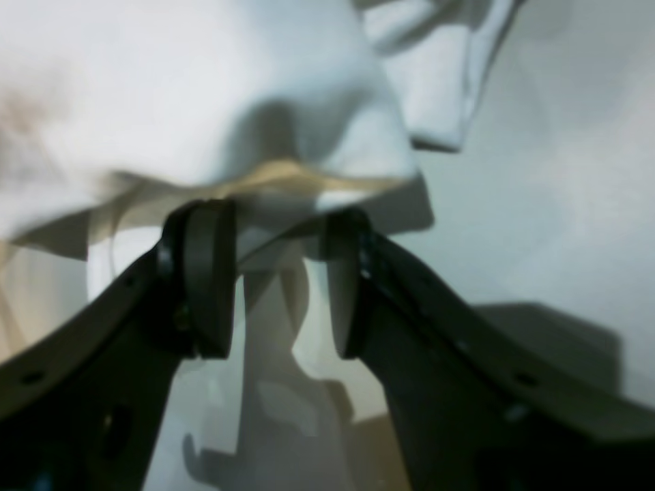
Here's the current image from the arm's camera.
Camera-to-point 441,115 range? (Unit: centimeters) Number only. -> 9.9
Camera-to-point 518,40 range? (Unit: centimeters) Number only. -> 9.2
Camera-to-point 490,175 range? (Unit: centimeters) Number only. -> 9.5
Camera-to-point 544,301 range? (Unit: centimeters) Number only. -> 8.8
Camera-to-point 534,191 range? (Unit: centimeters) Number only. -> 9.1
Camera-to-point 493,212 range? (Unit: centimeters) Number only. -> 9.4
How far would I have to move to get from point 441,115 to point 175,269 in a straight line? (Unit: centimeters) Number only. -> 7.6
